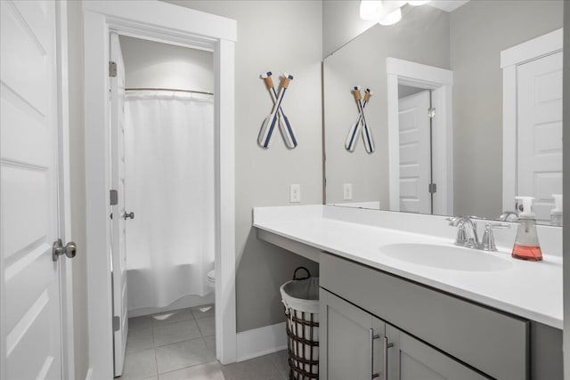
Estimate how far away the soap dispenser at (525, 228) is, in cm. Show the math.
Edges: (526, 196), (526, 260)
True size ≈ 21.0 cm
Size in the image = 260 − 196 = 64 px
Focal length ≈ 320 px
Distance from the camera = focal length × true size ÷ size in the image = 320 × 21.0 ÷ 64 = 105.0 cm
